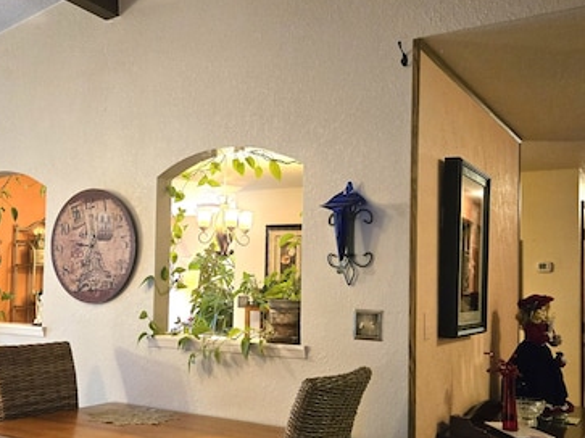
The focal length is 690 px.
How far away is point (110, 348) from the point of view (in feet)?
11.3

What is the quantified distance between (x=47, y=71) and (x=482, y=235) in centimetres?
249

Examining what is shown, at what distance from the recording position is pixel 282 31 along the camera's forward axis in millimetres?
3125

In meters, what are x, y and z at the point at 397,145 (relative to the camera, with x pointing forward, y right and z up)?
(2.79, 0.41, 0.28)

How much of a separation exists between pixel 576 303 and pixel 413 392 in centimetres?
320

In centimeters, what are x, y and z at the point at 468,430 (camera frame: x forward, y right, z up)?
(287, 72, -87)

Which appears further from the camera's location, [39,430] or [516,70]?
[516,70]

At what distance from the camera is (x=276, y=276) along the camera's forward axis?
3300 mm

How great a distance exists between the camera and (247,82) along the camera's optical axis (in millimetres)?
3193

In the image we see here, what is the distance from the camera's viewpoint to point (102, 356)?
3458mm

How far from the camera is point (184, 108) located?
3.36 m

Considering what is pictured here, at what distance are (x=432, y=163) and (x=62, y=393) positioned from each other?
198 cm

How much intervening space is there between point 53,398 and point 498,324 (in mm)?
2454

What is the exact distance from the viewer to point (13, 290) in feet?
16.2

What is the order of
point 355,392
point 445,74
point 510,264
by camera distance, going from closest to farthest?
point 355,392 → point 445,74 → point 510,264

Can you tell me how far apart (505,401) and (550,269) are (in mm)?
2751

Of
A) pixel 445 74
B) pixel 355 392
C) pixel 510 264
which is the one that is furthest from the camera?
pixel 510 264

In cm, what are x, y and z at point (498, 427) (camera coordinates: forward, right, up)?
(298, 87, -89)

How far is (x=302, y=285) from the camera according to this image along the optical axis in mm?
2963

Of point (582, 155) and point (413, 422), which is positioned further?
point (582, 155)

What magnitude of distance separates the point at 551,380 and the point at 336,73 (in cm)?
179

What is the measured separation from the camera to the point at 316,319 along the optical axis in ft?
9.54

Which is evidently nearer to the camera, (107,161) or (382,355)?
(382,355)
